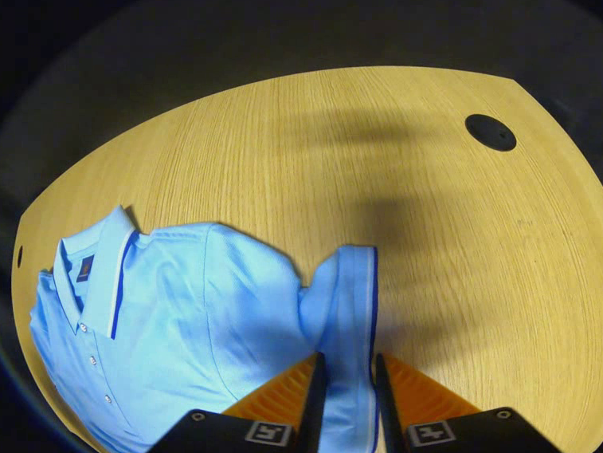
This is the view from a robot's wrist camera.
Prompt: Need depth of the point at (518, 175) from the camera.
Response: 0.149 m.

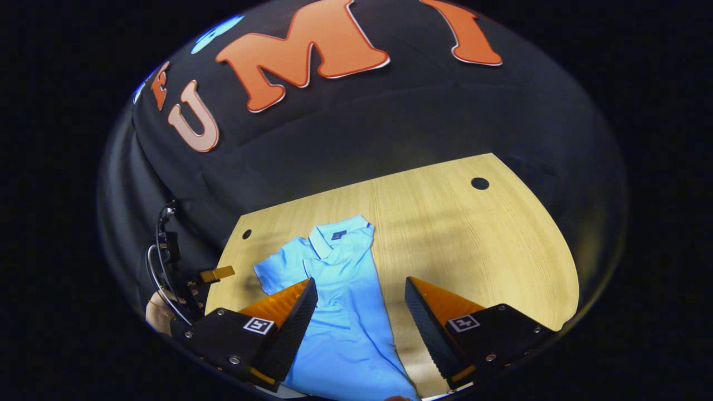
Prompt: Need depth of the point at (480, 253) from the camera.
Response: 0.271 m.

